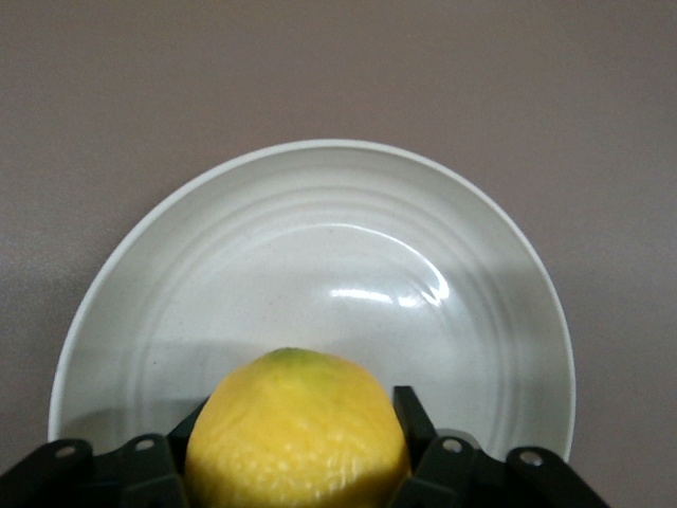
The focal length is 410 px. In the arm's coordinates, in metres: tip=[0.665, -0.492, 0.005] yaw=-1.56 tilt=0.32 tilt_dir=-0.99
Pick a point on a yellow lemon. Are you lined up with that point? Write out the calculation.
Yellow lemon: at (295, 418)
Going straight down, the gripper lands at: (316, 413)
Offset right in the picture ≈ -0.017 m
Offset up in the picture ≈ 0.016 m
Picture right, in the arm's axes = (cos(yaw), sin(yaw)) = (cos(-1.56), sin(-1.56)) = (0.011, -1.000)
Picture up, in the arm's axes = (-sin(yaw), cos(yaw)) = (1.000, 0.011)
Move = offset right × picture right + offset up × picture up = -0.017 × (0.011, -1.000) + 0.016 × (1.000, 0.011) = (0.016, 0.017) m
Target = tip + move = (0.665, -0.492) + (0.016, 0.017) = (0.681, -0.475) m
Distance to move = √(0.016² + 0.017²) = 0.023 m
Lined up (within 0.02 m)? 0.023 ≥ 0.02, so no
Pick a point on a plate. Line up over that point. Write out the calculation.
Plate: at (317, 234)
Going straight down, the gripper lands at: (316, 413)
Offset right in the picture ≈ 0.002 m
Offset up in the picture ≈ 0.073 m
Picture right, in the arm's axes = (cos(yaw), sin(yaw)) = (cos(-1.56), sin(-1.56)) = (0.011, -1.000)
Picture up, in the arm's axes = (-sin(yaw), cos(yaw)) = (1.000, 0.011)
Move = offset right × picture right + offset up × picture up = 0.002 × (0.011, -1.000) + 0.073 × (1.000, 0.011) = (0.073, -0.001) m
Target = tip + move = (0.665, -0.492) + (0.073, -0.001) = (0.738, -0.493) m
Distance to move = √(0.073² + (-0.001)²) = 0.073 m
Lined up before moving (within 0.02 m)? 0.073 ≥ 0.02, so no
